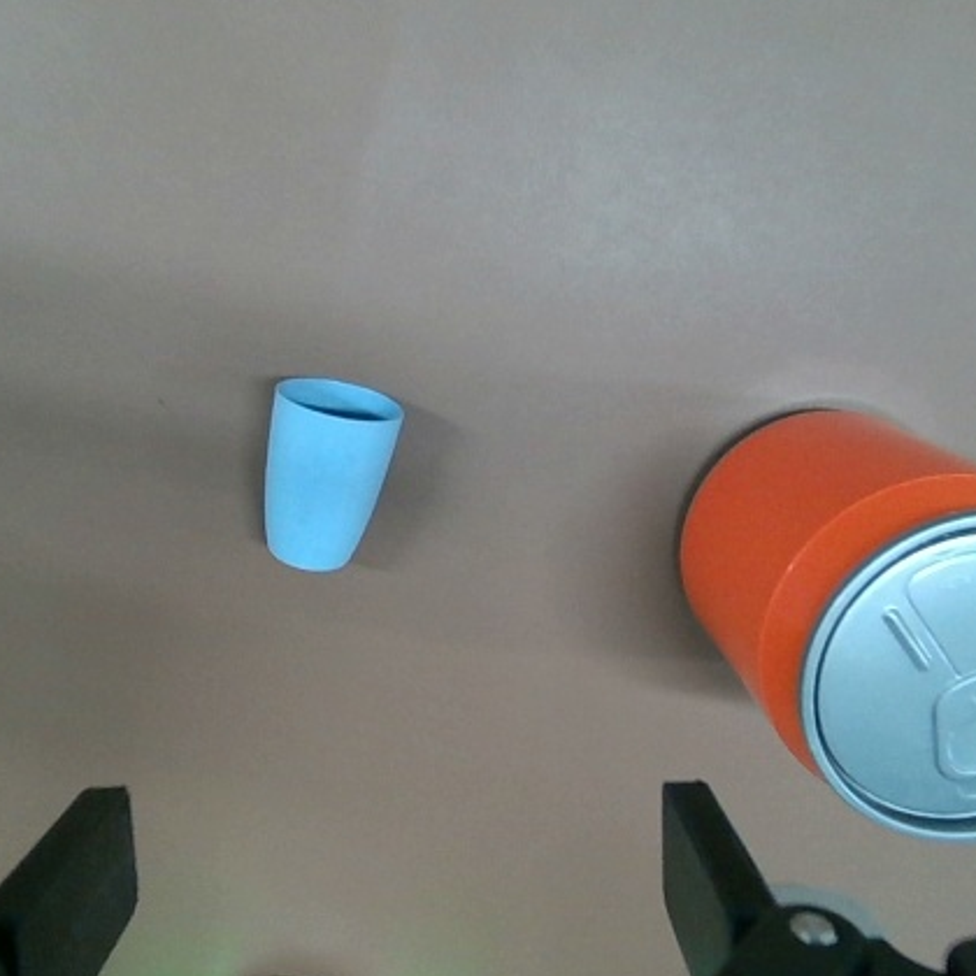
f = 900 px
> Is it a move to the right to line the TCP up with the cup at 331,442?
No
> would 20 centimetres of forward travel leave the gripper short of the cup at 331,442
Yes
